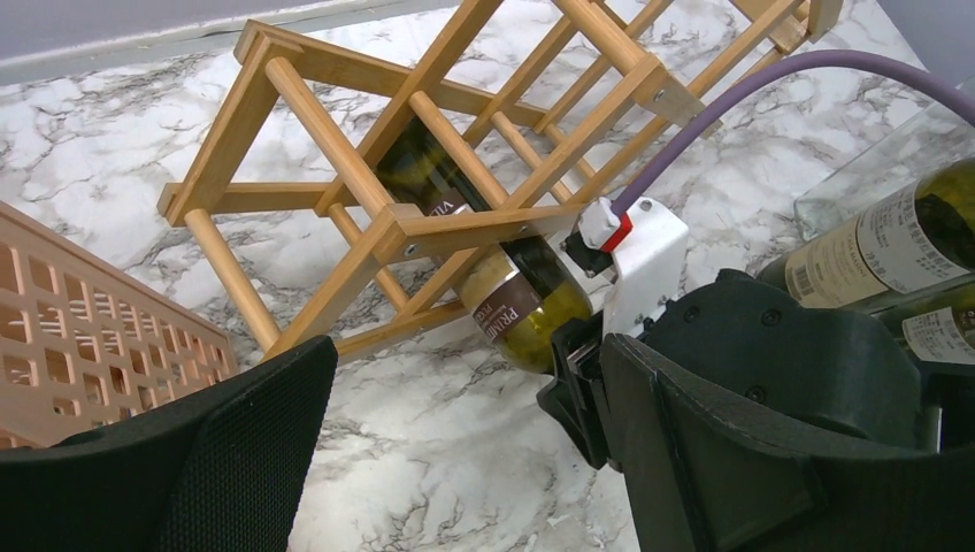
1. Were the wooden wine rack at (x=282, y=58) exchanged with an item placed at the very middle of the picture, in which direction, right or left, would the wooden wine rack at (x=282, y=58) be carried?
right
2. Sorting detections by x descending, would the bottle at (x=898, y=250) come before or after an object sitting exactly at the image centre?
before
3. Scanning the image from left to right, would you reach the bottle at (x=898, y=250) after or before the gripper?
after
